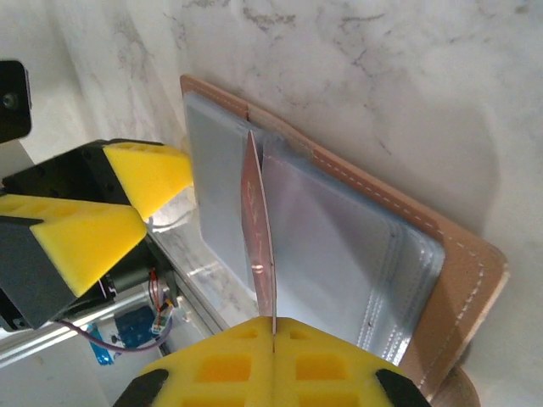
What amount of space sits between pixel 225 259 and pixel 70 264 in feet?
0.247

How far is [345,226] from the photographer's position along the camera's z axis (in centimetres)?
9.4

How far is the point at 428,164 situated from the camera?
3.06 inches

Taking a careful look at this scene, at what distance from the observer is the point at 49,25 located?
60.4 centimetres

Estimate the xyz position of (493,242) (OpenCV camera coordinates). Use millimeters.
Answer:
(47, 8, 71)

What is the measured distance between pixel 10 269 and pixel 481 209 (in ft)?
0.545

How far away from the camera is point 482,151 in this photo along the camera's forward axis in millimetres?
67

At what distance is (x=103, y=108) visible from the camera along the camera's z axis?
47.3 centimetres

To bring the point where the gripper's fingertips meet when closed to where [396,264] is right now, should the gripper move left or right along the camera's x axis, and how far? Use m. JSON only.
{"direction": "right", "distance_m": 0.031}

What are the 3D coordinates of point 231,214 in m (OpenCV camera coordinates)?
(-0.019, 0.004, 0.157)

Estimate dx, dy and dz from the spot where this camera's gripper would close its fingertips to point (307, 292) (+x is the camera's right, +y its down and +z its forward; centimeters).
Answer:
(1.2, -0.6, 2.5)

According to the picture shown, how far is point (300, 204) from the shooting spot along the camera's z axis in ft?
0.354

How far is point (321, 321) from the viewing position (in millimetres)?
117

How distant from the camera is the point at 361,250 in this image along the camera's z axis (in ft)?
0.300

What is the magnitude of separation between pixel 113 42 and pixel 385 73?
29.9 cm

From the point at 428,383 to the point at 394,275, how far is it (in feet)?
0.108

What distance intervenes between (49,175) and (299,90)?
171 millimetres

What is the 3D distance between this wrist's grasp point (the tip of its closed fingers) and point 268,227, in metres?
0.041

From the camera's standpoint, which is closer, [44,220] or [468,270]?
[468,270]

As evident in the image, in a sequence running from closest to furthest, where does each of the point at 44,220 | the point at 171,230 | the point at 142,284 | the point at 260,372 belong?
the point at 260,372 < the point at 44,220 < the point at 171,230 < the point at 142,284

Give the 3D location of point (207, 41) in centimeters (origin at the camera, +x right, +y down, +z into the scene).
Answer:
(-2.8, -7.4, 14.8)

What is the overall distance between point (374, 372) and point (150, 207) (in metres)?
0.201

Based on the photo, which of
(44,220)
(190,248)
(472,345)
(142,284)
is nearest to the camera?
(472,345)

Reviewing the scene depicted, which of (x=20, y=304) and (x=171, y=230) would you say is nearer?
(x=20, y=304)

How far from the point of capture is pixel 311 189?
101 mm

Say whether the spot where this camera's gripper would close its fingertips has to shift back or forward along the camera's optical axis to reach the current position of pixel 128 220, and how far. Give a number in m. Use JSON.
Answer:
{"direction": "forward", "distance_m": 0.053}
